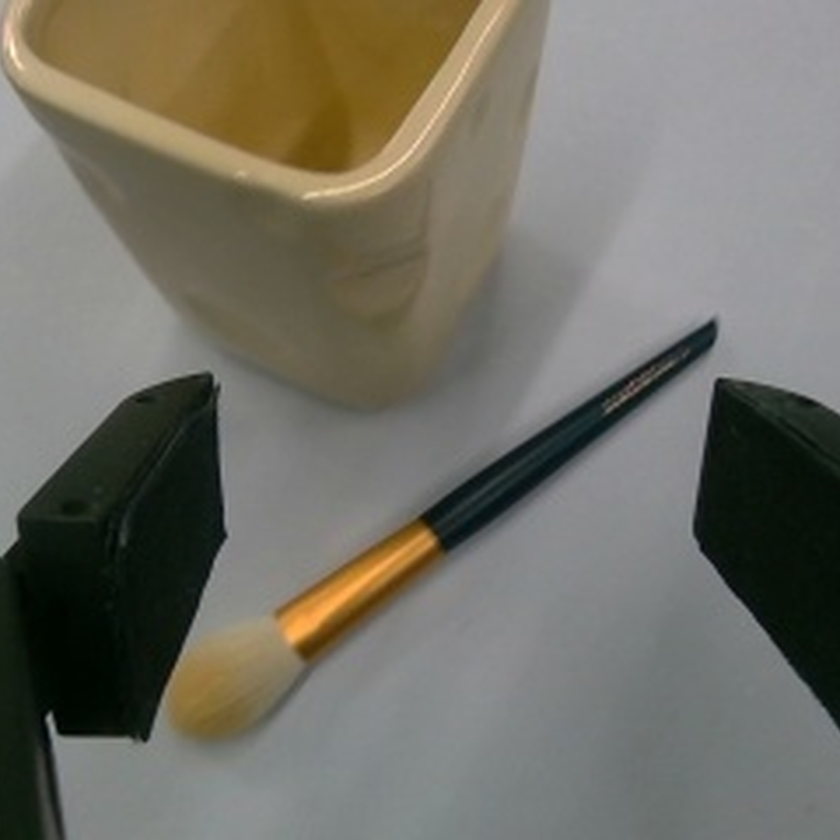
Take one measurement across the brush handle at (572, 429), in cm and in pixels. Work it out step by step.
Physical size ~ 10.3 cm
Endpoints: (435, 532), (715, 322)
Size in the image = sqrt((715 - 435)**2 + (532 - 322)**2) = 350 px
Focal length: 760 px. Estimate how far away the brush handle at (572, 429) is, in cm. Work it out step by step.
Distance = focal length * physical size / size in the image = 760 * 10.3 / 350 = 22.4 cm
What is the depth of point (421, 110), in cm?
12.1
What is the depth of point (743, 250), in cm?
23.2
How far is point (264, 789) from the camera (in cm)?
19.6
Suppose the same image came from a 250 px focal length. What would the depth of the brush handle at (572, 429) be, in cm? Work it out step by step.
Distance = focal length * physical size / size in the image = 250 * 10.3 / 350 = 7.4 cm
